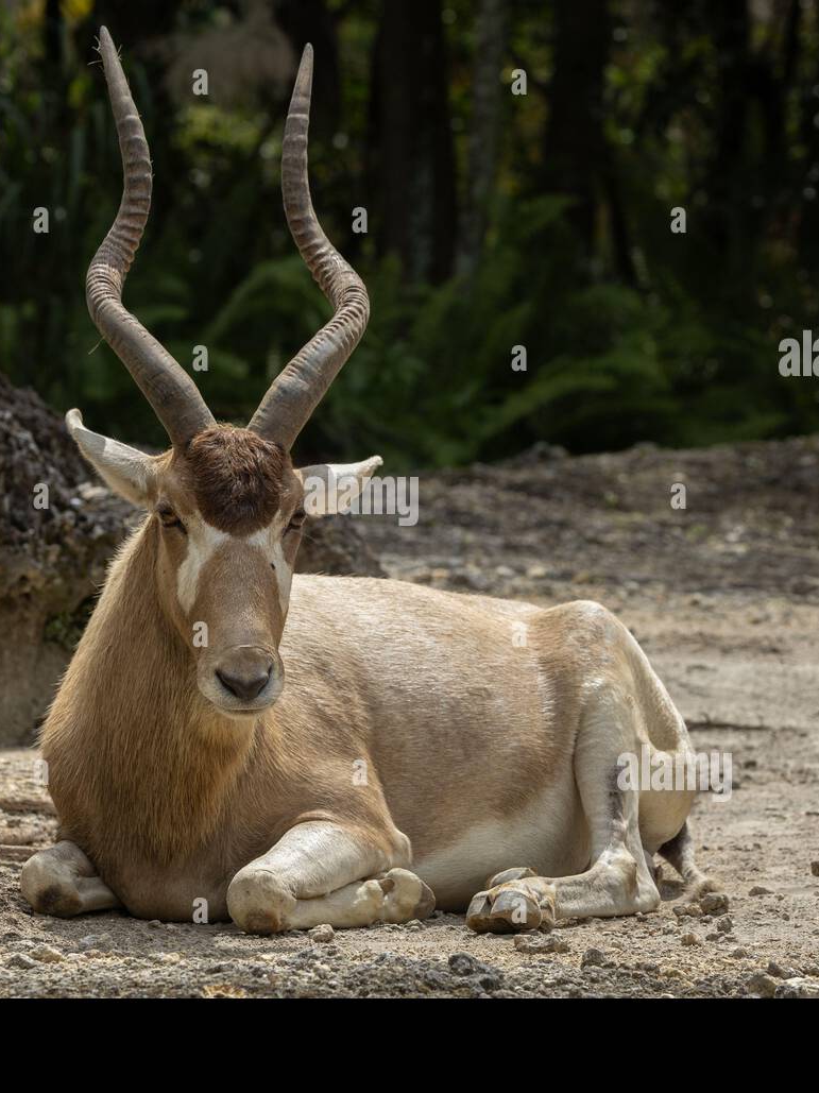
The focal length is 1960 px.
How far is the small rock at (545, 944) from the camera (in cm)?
586.7
